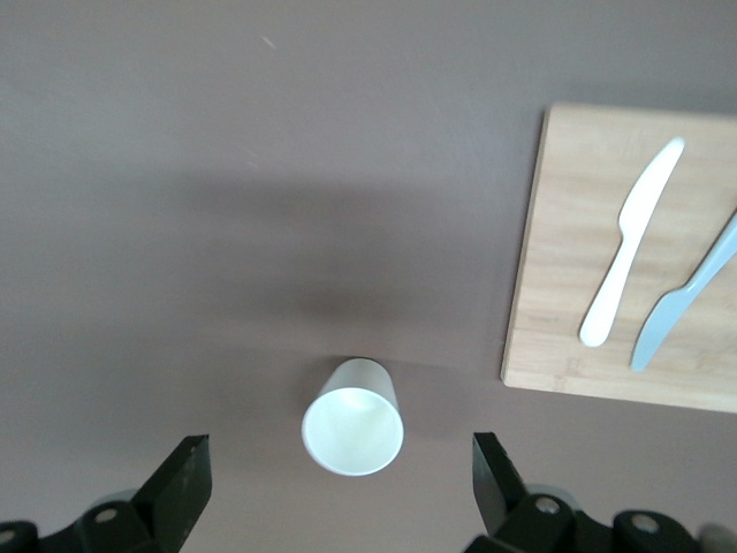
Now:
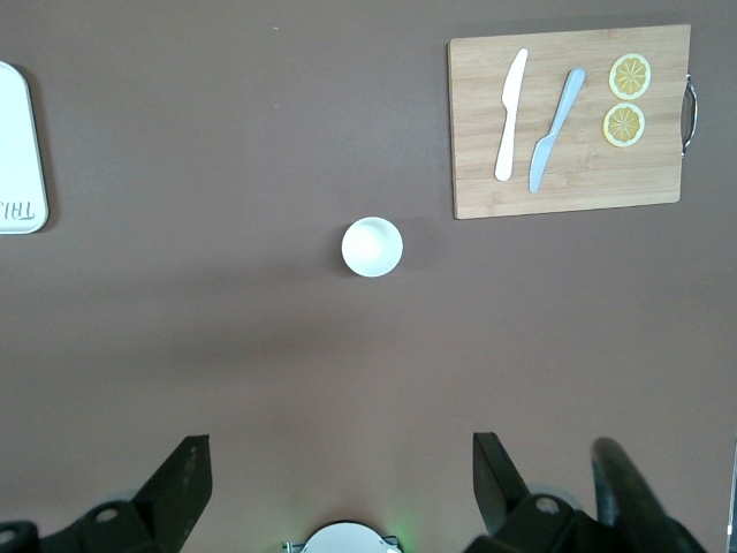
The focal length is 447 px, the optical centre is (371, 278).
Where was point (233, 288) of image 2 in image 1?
[157, 410]
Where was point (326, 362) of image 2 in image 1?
[273, 531]
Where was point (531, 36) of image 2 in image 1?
[696, 117]
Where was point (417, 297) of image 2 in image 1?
[419, 476]
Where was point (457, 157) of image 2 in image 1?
[524, 294]
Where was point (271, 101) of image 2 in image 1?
[245, 157]
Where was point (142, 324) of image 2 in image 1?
[29, 430]
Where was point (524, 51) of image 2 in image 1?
[678, 142]
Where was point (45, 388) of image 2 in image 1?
out of view
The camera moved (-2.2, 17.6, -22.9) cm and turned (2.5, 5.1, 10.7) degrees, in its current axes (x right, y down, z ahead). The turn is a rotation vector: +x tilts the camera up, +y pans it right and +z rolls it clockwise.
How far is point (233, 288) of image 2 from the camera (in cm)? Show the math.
Match in image 1: (157, 410)
Lens distortion: small
With the camera's turn undone = (157, 410) rotated by (-2.5, -5.1, -10.7) degrees = (135, 482)
Disparity in y = 482 − 288 = 194 px
Pixels from centre = 482 − 278 = 204 px
Depth = (focal length × move down − pixels from centre × move ahead) ÷ disparity = (447 × 17.6 − 204 × (-22.9)) ÷ 194 = (7867.2 − (-4671.6)) ÷ 194 = 12538.8 ÷ 194 = 64.6 cm
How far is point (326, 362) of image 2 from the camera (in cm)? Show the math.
Match in image 1: (273, 531)
Lens distortion: small
With the camera's turn undone = (273, 531) rotated by (-2.5, -5.1, -10.7) degrees = (281, 581)
Disparity in y = 581 − 362 = 219 px
Pixels from centre = 581 − 278 = 303 px
Depth = (focal length × move down − pixels from centre × move ahead) ÷ disparity = (447 × 17.6 − 303 × (-22.9)) ÷ 219 = (7867.2 − (-6938.7)) ÷ 219 = 14805.9 ÷ 219 = 67.6 cm
